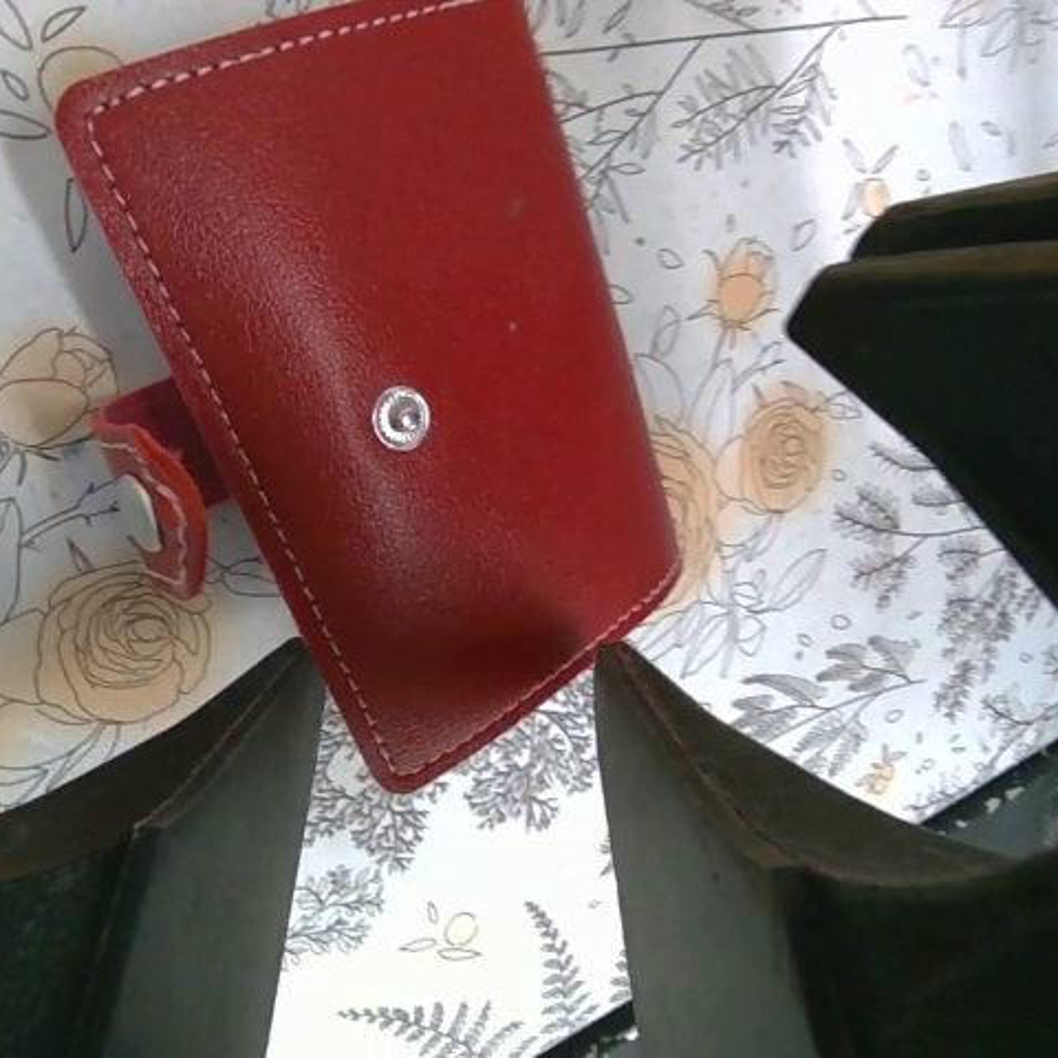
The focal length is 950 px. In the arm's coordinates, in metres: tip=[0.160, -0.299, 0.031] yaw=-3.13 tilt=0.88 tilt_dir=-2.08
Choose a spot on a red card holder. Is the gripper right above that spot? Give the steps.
Red card holder: pixel (322, 170)
Going straight down, the gripper lands at: (460, 658)
Error right in the picture ≈ -0.023 m
Error up in the picture ≈ 0.070 m
Picture right, in the arm's axes = (cos(yaw), sin(yaw)) = (cos(-3.13), sin(-3.13)) = (-1.000, -0.012)
Picture up, in the arm's axes = (-sin(yaw), cos(yaw)) = (0.012, -1.000)
Move = error right × picture right + error up × picture up = -0.023 × (-1.000, -0.012) + 0.070 × (0.012, -1.000) = (0.024, -0.070) m
Goal = tip + move = (0.160, -0.299) + (0.024, -0.070) = (0.184, -0.369) m
Length of the move = √(0.024² + (-0.070)²) = 0.074 m
Lined up (within 0.02 m)? 0.074 ≥ 0.02, so no
